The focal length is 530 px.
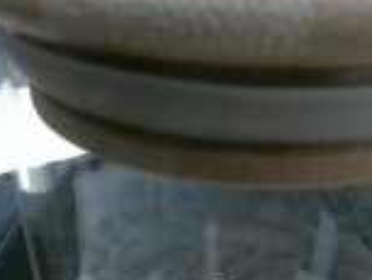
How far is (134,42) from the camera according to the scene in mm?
42

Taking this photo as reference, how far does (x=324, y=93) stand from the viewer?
0.145 feet

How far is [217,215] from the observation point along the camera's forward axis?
0.052 meters

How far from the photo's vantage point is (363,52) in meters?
0.041

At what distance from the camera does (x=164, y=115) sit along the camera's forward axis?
0.154 ft

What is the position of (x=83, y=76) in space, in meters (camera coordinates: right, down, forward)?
(-0.009, -0.006, 0.048)

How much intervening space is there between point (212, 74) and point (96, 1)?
0.011 metres

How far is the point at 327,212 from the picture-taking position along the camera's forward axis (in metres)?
0.052

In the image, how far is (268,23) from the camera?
39 mm

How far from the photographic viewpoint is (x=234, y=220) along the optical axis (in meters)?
0.052

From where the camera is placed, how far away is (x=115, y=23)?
0.136ft

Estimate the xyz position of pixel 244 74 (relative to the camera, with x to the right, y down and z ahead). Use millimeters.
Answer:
(5, -5, 44)

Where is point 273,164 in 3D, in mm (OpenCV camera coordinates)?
(8, 2, 48)

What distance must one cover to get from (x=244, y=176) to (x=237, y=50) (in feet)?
0.045
